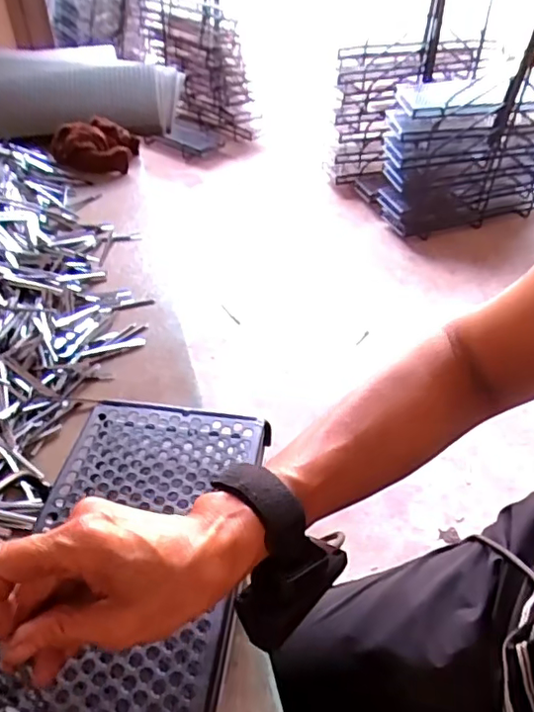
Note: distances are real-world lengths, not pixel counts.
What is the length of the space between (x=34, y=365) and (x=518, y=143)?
1644mm

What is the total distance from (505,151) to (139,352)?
151.6cm

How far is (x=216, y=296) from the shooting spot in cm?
156.2

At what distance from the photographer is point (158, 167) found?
1.926 meters

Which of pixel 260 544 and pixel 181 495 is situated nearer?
pixel 260 544

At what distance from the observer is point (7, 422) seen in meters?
0.507

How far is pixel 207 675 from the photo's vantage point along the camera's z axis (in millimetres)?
324

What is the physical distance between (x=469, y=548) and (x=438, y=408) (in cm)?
19.6

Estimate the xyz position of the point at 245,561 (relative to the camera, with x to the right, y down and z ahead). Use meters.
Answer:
(-0.011, 0.107, 0.295)

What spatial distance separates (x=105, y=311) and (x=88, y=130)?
358 millimetres

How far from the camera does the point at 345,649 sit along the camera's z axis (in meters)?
0.443

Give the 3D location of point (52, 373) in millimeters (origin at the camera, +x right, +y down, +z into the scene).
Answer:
(-217, 18, 571)

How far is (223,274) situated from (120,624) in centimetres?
151.7

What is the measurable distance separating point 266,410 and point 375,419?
0.952 m

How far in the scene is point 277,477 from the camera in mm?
321

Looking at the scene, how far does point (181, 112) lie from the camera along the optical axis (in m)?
1.988

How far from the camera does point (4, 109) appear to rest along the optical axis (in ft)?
3.332

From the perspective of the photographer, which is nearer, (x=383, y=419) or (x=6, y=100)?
(x=383, y=419)

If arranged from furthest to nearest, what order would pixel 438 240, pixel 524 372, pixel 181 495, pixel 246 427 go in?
pixel 438 240, pixel 246 427, pixel 181 495, pixel 524 372

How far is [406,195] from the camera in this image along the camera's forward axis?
1.691m

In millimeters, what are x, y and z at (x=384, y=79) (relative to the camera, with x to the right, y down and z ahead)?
(355, -838, 1710)

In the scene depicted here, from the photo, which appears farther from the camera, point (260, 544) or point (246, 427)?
point (246, 427)

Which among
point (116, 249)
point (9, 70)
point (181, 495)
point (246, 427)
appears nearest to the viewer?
point (181, 495)
